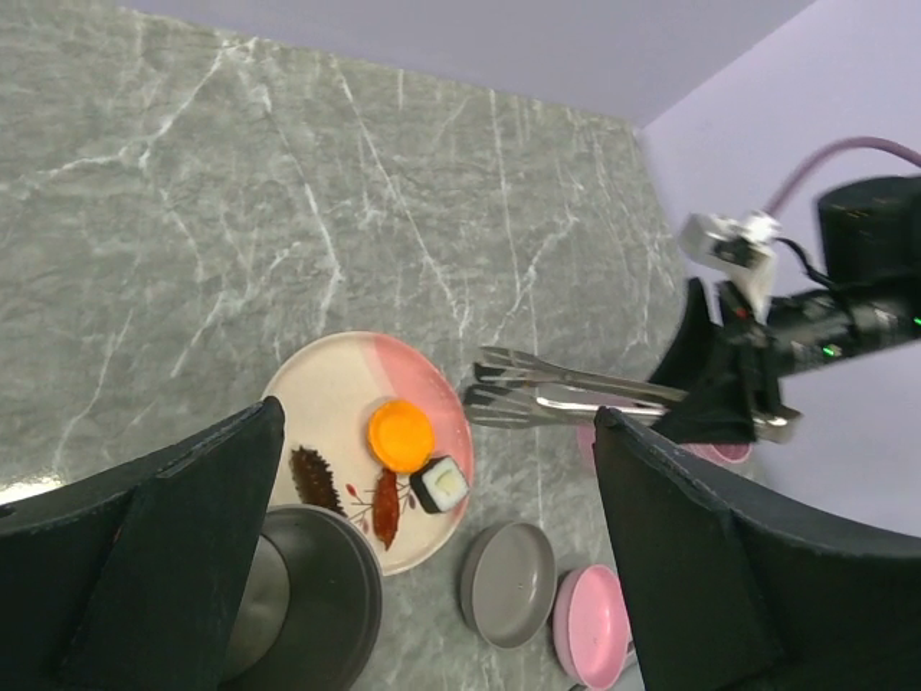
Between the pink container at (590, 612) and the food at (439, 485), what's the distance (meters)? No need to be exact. 0.23 m
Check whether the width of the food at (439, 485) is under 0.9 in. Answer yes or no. no
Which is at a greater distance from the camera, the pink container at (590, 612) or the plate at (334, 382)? The pink container is deeper.
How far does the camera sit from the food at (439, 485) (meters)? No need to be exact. Somewhere near 0.49 m.
